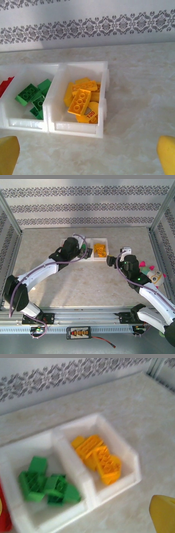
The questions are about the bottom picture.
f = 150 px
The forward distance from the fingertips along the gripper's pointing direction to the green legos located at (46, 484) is sixteen centimetres.
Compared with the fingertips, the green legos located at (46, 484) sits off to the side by six centimetres left.
